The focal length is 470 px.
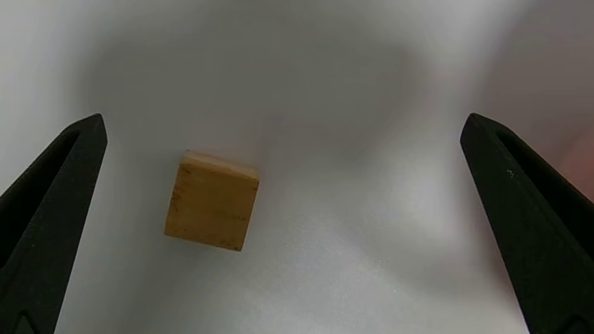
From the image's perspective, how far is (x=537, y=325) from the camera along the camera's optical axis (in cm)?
9.1

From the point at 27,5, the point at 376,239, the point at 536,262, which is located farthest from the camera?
the point at 376,239

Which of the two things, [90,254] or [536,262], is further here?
[90,254]

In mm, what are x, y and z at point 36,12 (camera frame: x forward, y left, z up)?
(147, 89, 53)

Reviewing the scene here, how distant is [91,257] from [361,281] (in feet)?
0.327

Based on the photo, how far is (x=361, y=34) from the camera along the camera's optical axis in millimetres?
167

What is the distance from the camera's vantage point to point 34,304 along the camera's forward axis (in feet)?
0.243

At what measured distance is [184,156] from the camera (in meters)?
0.147

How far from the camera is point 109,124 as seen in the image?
15.6cm

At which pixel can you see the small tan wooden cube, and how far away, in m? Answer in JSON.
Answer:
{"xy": [210, 210], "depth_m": 0.141}

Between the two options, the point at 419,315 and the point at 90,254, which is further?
the point at 419,315

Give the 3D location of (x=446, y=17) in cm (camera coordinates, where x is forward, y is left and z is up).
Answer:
(17.1, -5.3, 5.4)

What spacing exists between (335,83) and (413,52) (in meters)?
0.030

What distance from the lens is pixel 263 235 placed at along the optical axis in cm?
17.1

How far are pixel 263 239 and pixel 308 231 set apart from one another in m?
0.017

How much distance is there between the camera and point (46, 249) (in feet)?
0.261

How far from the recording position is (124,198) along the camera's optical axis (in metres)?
0.161

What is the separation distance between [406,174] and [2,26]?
0.500 feet
